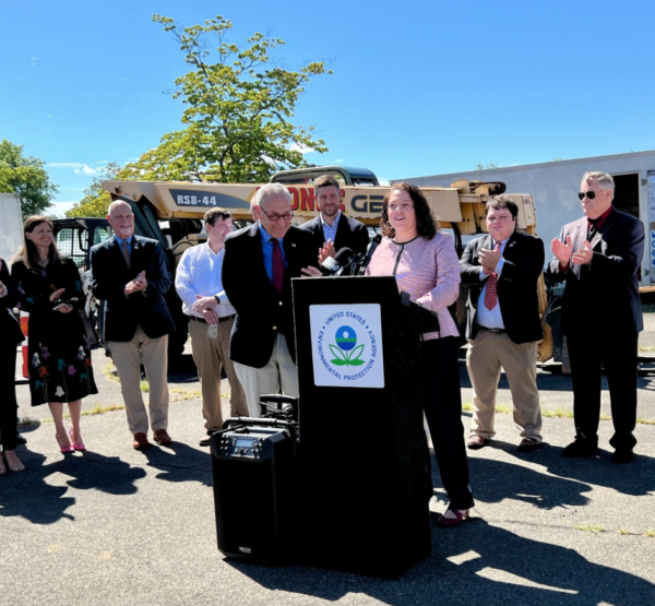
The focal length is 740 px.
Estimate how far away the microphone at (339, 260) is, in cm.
373.6
